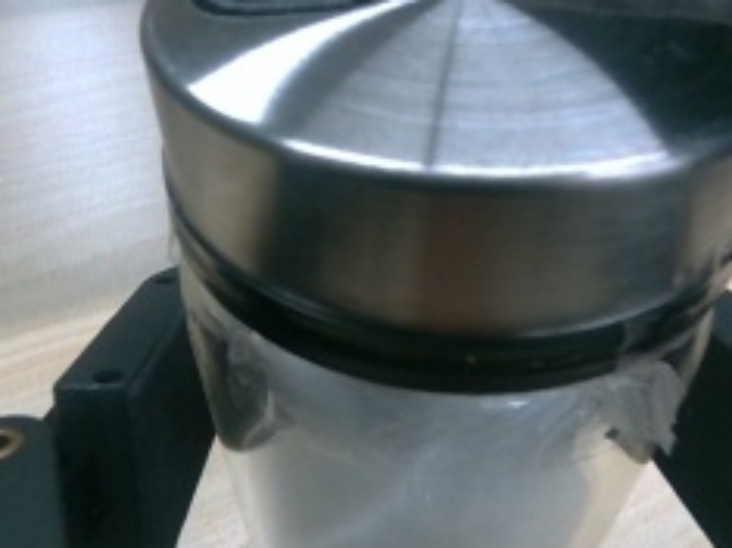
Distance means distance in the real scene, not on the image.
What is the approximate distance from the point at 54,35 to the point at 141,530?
1.132ft

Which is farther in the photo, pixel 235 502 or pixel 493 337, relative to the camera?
pixel 235 502

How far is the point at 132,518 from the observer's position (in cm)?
7.3

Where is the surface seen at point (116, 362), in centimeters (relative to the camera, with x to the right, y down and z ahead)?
(-2.7, 0.9, 7.3)

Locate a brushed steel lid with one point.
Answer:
(471, 113)

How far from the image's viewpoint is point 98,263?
0.804 ft

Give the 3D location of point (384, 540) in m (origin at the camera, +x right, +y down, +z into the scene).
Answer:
(0.002, 0.028, 0.072)

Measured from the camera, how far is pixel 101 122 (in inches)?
11.95

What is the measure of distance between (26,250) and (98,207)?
0.105 ft

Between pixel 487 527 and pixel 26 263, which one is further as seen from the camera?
pixel 26 263

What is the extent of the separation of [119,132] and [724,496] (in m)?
0.282

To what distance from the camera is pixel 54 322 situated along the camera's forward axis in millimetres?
225

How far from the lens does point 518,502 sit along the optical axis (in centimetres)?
6.8

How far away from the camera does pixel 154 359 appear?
7.4cm

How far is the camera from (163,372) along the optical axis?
7.6cm

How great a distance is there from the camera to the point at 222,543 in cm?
17.4
